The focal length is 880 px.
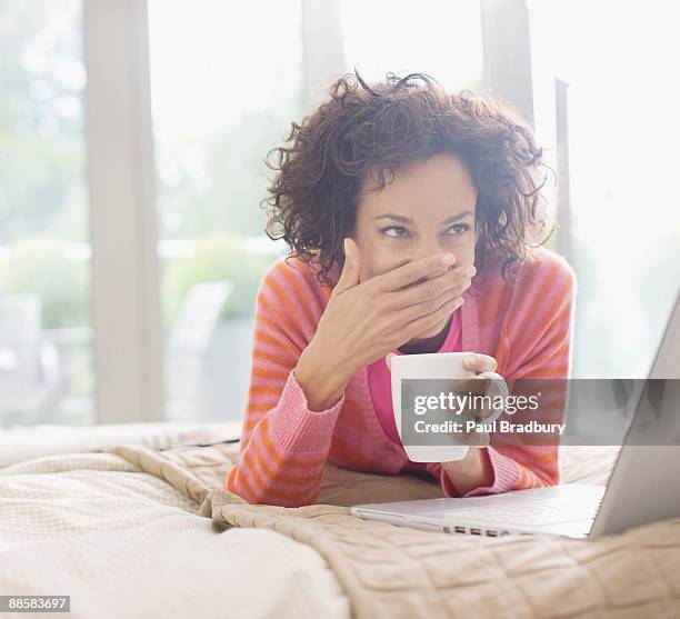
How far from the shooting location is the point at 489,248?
1.02 meters

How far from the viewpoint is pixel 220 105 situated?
2.65 meters

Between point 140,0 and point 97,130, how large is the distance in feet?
1.30

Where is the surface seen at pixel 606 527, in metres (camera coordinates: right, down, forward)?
(0.20, 0.16, 0.66)

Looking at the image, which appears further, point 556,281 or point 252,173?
point 252,173

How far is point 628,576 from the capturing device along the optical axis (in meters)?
0.60

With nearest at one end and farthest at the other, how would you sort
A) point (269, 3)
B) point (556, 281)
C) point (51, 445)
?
point (556, 281) < point (51, 445) < point (269, 3)

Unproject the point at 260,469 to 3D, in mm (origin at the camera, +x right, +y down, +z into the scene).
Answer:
(-86, 174, 955)

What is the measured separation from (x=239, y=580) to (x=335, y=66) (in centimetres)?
168

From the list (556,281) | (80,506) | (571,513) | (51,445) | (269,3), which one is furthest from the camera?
(269,3)

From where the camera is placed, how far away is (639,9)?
7.25ft

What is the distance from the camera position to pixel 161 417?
263cm

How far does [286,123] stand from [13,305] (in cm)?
98

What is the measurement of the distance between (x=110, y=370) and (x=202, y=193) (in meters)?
0.60

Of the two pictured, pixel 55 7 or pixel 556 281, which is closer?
pixel 556 281

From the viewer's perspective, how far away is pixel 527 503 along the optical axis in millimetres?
844

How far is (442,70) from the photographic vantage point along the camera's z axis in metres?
1.70

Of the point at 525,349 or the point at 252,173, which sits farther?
the point at 252,173

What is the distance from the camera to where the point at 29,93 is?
264 cm

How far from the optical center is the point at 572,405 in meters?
1.17

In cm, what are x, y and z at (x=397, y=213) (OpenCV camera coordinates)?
(6, -10, 93)

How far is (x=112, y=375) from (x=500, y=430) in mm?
1835

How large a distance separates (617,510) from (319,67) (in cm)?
177
